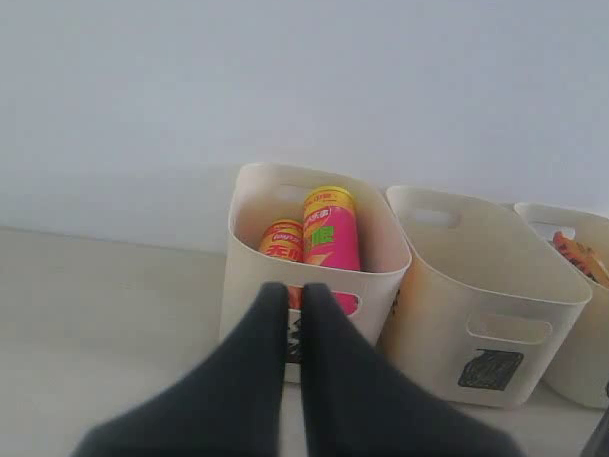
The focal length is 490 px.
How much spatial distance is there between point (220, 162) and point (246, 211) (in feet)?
0.239

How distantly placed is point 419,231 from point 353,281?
0.924 ft

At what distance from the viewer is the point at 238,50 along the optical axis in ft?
1.835

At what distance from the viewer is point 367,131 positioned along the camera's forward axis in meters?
0.616

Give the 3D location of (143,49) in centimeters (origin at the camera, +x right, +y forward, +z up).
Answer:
(-18.4, 55.6, 20.5)

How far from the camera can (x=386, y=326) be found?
1.753 feet

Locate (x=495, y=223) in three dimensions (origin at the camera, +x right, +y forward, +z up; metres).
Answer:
(0.242, 0.630, 0.007)

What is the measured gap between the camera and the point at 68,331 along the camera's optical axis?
0.505 metres

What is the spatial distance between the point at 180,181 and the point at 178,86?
0.402 ft

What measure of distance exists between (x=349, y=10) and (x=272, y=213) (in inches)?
10.50

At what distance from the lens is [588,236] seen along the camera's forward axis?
2.190 feet

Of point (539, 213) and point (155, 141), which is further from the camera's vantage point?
point (539, 213)

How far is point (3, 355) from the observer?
46.2cm

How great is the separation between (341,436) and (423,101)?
58.7 centimetres

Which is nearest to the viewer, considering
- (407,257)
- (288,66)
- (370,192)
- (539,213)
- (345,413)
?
(345,413)

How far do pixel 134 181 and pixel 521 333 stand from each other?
0.478 metres

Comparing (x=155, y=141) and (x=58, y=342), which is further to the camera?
(x=155, y=141)

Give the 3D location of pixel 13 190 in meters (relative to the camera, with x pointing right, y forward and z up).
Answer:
(-0.371, 0.630, 0.049)

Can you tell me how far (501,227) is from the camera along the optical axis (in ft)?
2.039

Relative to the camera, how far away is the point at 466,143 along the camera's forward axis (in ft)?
2.062

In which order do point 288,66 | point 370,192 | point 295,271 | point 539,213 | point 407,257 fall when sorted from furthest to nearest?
point 539,213 → point 370,192 → point 288,66 → point 407,257 → point 295,271

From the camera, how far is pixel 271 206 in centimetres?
65.0
